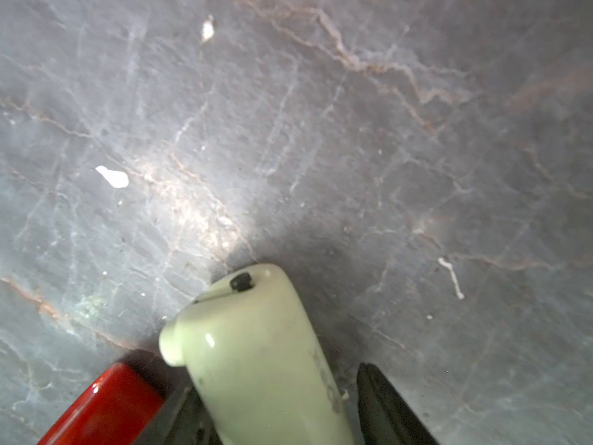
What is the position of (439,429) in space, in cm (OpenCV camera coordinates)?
(5.4, 7.3, 10.6)

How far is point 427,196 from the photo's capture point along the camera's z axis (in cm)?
8.4

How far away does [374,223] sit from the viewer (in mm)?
88

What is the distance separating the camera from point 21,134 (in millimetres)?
91

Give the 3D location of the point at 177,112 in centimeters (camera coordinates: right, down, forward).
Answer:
(-3.7, -3.2, 8.4)

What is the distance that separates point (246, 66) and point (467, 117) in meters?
0.06

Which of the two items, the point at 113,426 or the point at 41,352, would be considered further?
the point at 41,352

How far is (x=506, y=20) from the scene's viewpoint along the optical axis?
0.232 ft

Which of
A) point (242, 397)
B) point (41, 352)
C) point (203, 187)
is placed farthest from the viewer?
point (41, 352)

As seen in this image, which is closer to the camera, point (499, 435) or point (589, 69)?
point (589, 69)

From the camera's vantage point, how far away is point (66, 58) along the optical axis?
8.3cm

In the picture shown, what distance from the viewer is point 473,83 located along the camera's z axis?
0.246ft

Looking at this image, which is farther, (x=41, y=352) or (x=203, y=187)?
(x=41, y=352)

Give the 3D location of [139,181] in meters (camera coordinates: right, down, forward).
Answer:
(-0.054, -0.013, 0.091)

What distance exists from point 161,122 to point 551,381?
152mm

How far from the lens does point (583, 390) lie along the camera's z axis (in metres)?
0.10

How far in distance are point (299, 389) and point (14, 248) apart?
122mm

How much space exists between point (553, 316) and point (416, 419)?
0.189 feet

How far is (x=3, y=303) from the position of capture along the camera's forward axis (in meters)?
0.11

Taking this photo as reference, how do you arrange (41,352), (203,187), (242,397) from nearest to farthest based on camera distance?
1. (242,397)
2. (203,187)
3. (41,352)

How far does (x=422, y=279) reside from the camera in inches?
3.58

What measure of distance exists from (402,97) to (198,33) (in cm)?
6.0

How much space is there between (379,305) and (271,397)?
1.84 inches
